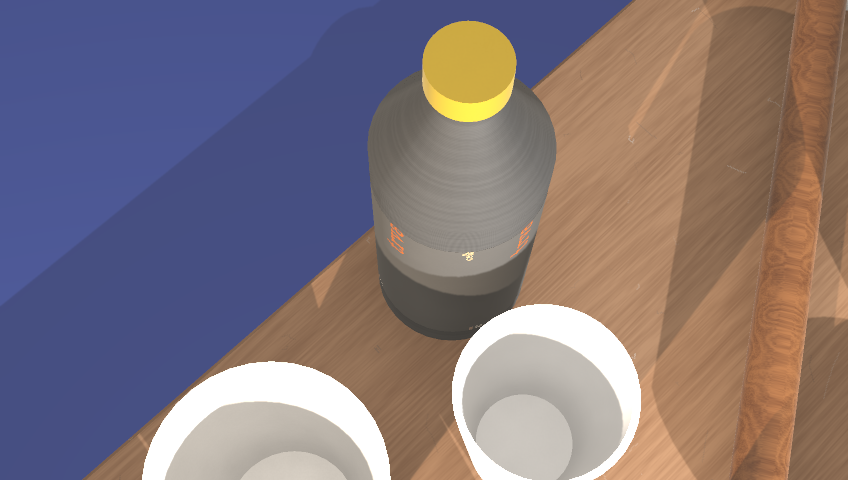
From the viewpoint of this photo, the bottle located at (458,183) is 15.5 in away.
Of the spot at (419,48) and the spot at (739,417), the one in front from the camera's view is the spot at (739,417).
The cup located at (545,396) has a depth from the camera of 20.6 in.
